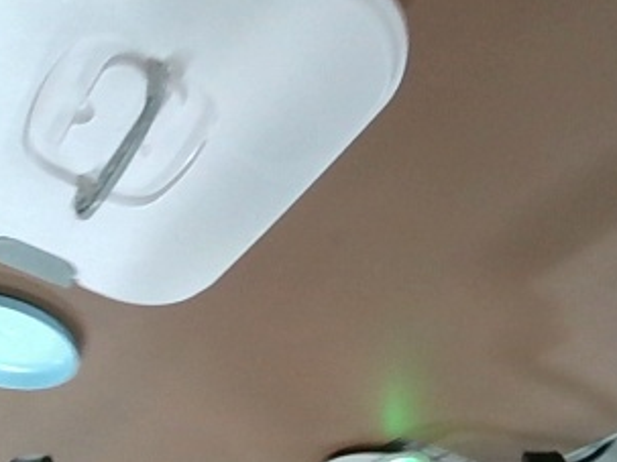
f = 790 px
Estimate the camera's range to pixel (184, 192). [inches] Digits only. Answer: 20
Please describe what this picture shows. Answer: The picture shows a brown surface with a large white, round-cornered lid-like object bearing a grey handle, a pale blue rounded object at the left edge, and a green glow near the bottom.
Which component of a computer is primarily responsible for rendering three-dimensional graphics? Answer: The graphics processing unit (GPU)
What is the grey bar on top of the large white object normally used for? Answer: Lifting or carrying it
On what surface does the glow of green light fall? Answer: The brown surface
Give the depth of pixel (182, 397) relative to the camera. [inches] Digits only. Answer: 41
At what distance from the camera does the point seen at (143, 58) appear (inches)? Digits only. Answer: 17
